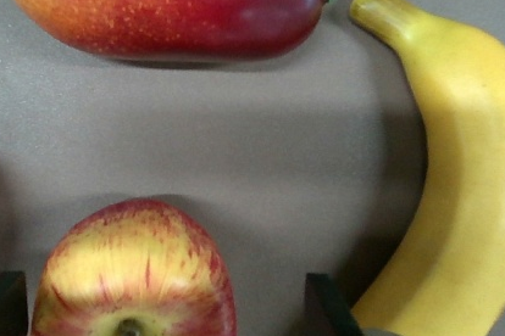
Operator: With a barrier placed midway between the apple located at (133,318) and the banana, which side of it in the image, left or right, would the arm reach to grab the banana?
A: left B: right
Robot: B
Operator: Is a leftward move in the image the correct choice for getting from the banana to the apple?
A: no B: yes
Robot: B
